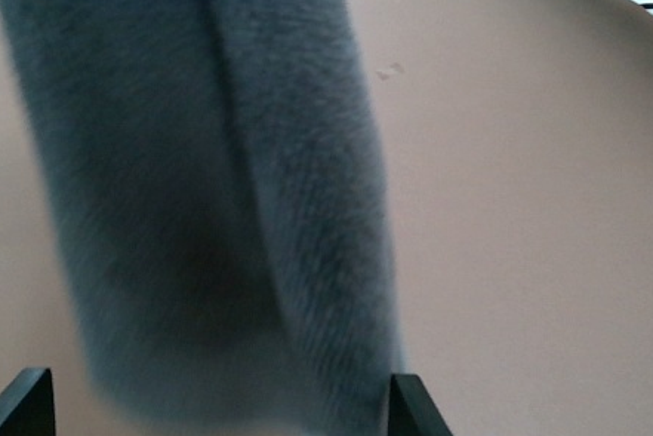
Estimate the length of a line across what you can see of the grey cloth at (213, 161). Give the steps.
True size ≈ 9.7 cm
Opposite edges: (52, 201), (372, 123)
Apparent size = √((372 - 52)² + (201 - 123)²) = 329 px
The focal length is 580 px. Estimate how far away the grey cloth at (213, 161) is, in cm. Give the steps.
Distance = focal length × true size / apparent size = 580 × 9.7 / 329 = 17.1 cm
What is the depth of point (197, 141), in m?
0.173
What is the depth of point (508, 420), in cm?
34.9
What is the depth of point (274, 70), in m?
0.155
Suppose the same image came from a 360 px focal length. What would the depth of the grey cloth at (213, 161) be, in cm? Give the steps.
Distance = focal length × true size / apparent size = 360 × 9.7 / 329 = 10.6 cm
